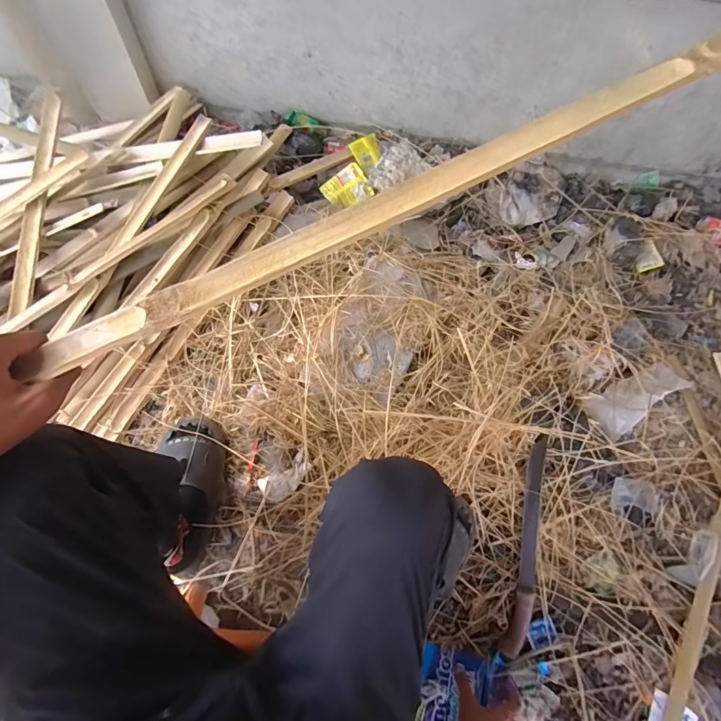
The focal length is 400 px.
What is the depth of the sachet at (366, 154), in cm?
111.6
